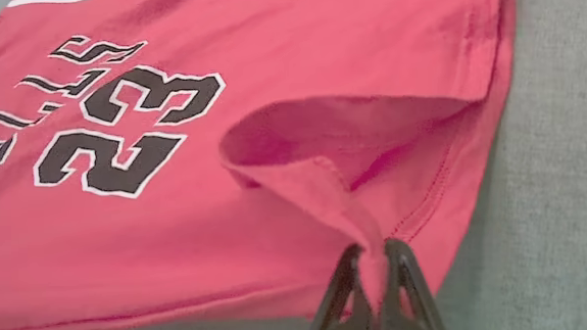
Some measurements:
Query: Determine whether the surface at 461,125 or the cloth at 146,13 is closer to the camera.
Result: the surface at 461,125
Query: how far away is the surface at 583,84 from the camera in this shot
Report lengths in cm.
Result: 20.6cm
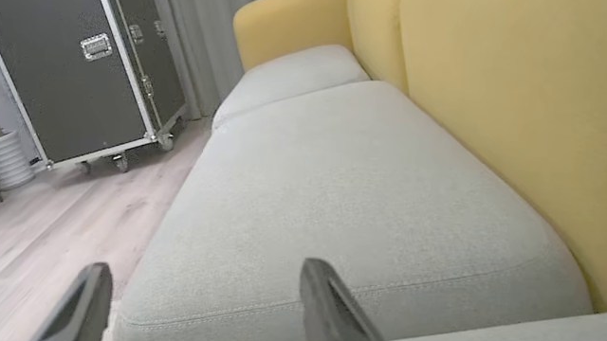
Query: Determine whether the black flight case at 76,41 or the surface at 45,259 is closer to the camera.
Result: the surface at 45,259
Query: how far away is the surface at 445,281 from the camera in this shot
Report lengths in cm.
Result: 52.5cm
